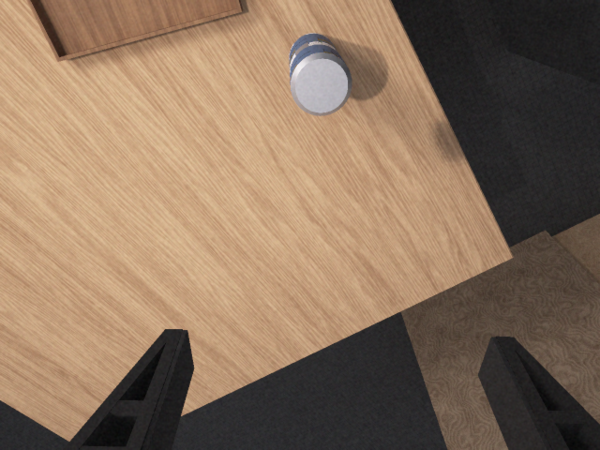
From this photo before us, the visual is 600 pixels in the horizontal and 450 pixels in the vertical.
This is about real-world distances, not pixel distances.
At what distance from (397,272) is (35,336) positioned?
58.4cm

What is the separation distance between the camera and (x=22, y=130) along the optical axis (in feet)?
1.663

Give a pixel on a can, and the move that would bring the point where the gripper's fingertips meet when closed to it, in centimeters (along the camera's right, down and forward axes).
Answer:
[318, 75], offset (0.5, -16.1, 23.8)

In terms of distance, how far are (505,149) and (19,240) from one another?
129.9 centimetres

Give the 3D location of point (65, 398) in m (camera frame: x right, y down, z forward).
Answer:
(-0.422, 0.313, 0.761)

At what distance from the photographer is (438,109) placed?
509 mm

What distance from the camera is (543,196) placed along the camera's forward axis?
1.420 meters

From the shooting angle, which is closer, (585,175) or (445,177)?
(445,177)

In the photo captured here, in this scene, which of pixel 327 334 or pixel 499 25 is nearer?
pixel 327 334

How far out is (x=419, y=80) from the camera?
0.491m

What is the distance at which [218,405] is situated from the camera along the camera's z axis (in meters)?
1.933

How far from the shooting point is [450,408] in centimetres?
121.4

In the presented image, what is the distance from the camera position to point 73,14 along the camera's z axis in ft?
1.450

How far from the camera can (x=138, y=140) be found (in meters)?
0.517

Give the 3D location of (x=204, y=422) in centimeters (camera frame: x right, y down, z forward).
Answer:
(-44.8, 92.9, 199.4)

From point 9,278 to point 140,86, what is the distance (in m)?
0.364

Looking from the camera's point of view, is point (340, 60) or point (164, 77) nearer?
point (340, 60)

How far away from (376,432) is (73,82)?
2.086 metres
